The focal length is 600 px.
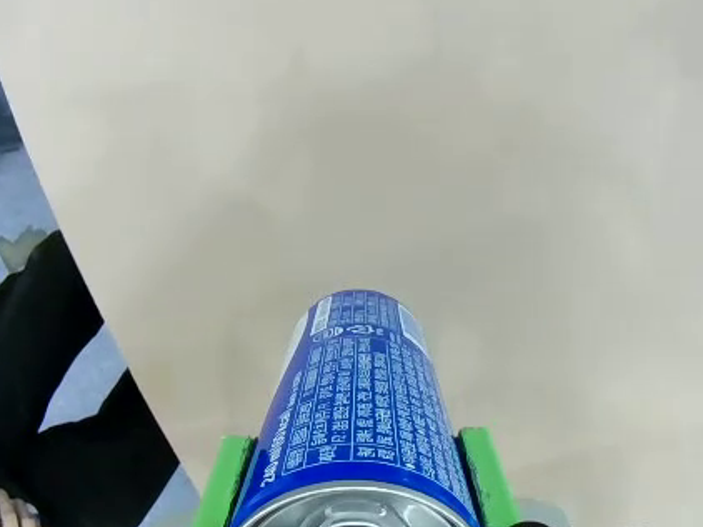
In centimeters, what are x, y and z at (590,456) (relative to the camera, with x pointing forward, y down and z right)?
(47.9, 16.5, 20.8)

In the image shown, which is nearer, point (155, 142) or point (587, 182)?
point (587, 182)

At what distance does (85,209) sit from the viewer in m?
0.49

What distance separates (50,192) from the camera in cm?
49.1

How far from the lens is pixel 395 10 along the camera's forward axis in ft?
1.33

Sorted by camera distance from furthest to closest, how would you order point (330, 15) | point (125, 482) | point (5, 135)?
point (5, 135) → point (125, 482) → point (330, 15)

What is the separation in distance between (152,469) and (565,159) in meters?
0.68

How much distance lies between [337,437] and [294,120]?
1.169 feet

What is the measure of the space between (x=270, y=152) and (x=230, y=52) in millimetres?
83

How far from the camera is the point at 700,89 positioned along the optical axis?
384mm

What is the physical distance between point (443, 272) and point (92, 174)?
302 mm

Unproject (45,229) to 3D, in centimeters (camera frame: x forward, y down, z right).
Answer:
(149.9, -10.2, -82.7)

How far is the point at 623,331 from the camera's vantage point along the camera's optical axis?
445 millimetres

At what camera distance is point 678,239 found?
0.42m

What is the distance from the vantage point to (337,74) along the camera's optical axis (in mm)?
426

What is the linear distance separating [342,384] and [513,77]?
33.3 centimetres

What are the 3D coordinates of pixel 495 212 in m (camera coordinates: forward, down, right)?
(0.437, -0.038, 0.106)

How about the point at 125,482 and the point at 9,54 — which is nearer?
the point at 9,54

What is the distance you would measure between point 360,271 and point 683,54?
298 mm

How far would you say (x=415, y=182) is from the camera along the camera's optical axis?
0.44 m

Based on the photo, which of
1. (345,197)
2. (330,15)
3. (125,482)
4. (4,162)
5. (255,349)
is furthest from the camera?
(4,162)

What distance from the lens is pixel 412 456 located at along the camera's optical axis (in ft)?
0.37

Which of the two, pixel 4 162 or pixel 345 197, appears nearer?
pixel 345 197
